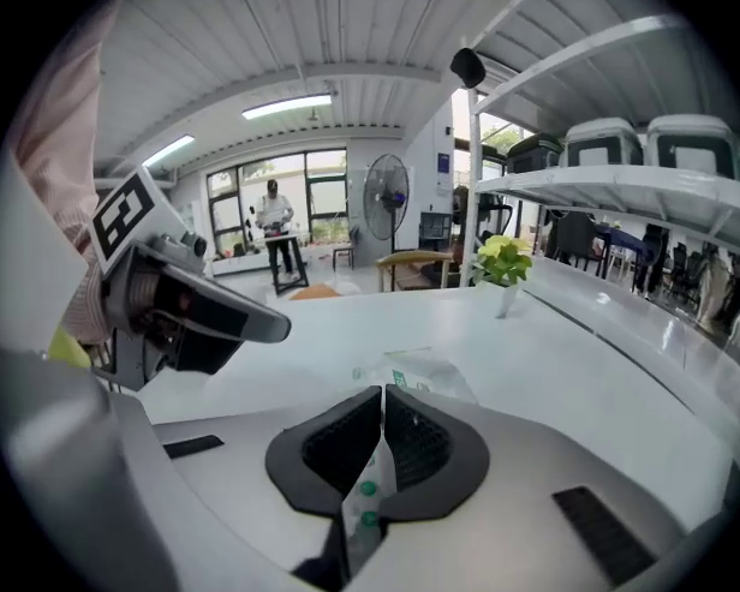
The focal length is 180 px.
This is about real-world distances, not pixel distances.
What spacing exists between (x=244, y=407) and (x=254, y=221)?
189.88 inches

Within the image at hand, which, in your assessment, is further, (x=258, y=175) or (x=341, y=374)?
(x=258, y=175)

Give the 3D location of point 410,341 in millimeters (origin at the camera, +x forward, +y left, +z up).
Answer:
(263, -60, -69)

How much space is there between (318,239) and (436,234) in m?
2.681

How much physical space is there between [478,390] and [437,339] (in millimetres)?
104

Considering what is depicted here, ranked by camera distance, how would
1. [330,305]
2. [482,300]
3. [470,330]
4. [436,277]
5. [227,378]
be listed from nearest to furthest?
[227,378], [470,330], [482,300], [330,305], [436,277]

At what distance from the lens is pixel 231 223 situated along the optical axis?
3.694 m

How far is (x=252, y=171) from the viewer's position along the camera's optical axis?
10.981 ft

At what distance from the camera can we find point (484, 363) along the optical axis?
8.02 inches

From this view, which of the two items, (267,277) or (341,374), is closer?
(341,374)

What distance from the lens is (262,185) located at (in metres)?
3.502

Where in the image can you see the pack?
[427,374]

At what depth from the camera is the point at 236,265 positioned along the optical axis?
3.713 meters

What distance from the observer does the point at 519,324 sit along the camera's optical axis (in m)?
0.269

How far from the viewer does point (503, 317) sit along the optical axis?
297mm

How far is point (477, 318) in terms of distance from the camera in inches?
11.90

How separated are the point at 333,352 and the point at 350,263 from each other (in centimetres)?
336.8

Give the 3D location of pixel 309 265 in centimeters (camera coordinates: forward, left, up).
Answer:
(352.7, 121.3, 59.9)
